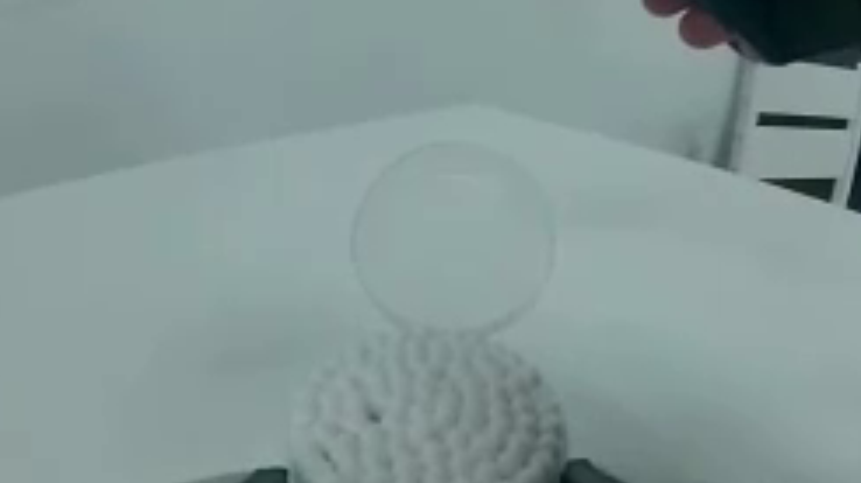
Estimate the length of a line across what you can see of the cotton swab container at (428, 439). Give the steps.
Real size ≈ 4.7 cm
Edge pixels: (295, 411), (558, 411)
Size in the image = 558 - 295 = 263 px
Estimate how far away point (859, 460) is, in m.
0.19
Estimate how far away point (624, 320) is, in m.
0.29
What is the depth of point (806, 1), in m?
0.14
